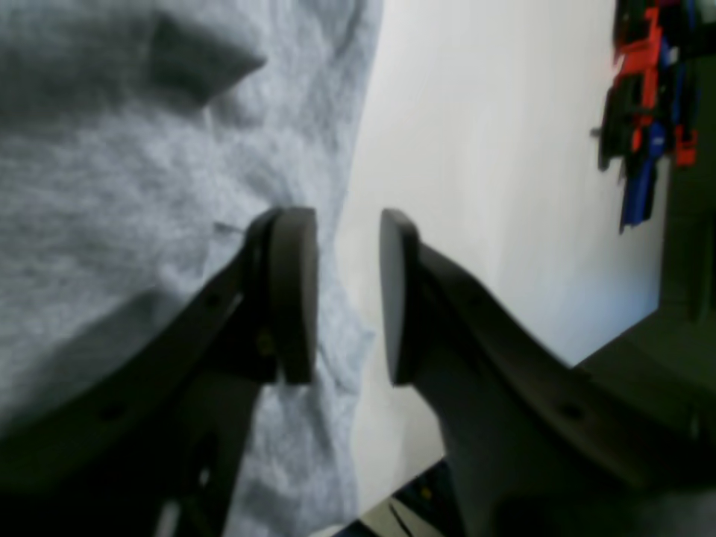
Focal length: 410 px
Please tell me the depth of the T-shirt seen at (55, 186) as seen from the camera.

110 mm

Need to know the nearer one: point (16, 149) or point (596, 350).

point (16, 149)

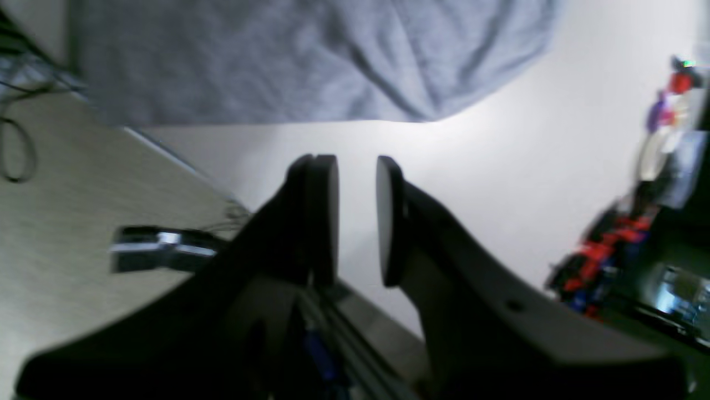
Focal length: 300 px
Please tell me the depth of point (606, 235) as seen from the camera.

565 mm

Need to know the nearer one: point (477, 106) or the sleeve cloth seen at (310, 55).

the sleeve cloth seen at (310, 55)

